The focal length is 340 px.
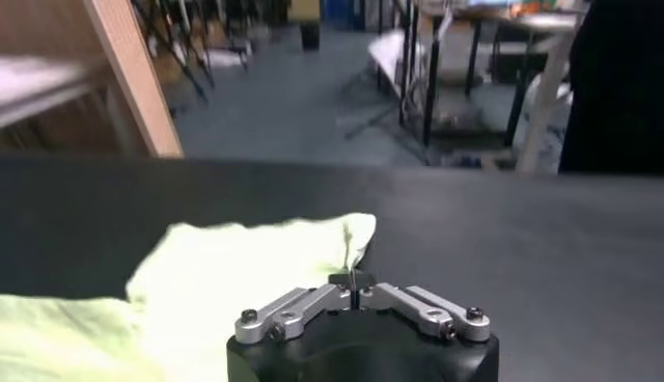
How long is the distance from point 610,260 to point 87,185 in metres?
0.466

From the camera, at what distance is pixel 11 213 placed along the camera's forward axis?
12.46 inches

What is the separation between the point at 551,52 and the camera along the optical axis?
1110 millimetres

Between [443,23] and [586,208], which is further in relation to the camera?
[443,23]

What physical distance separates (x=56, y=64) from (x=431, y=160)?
170.8 centimetres

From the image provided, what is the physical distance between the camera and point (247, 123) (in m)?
2.663

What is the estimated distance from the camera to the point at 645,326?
0.633 ft

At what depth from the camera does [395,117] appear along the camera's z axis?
8.480 ft

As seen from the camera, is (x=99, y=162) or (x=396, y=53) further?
(x=396, y=53)

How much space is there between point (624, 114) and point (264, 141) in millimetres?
2083

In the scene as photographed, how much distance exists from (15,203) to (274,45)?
5.352 m

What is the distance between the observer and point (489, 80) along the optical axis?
3.208 metres

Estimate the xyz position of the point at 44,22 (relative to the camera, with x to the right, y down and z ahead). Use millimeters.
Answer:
(-964, -578, 1126)

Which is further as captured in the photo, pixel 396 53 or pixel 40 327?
pixel 396 53

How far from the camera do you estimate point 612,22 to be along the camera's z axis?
51.3cm

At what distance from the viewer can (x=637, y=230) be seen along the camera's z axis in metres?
0.256

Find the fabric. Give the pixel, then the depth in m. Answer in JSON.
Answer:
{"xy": [259, 260], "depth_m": 0.249}

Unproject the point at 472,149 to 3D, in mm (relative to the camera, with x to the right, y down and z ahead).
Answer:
(837, -281, 2060)
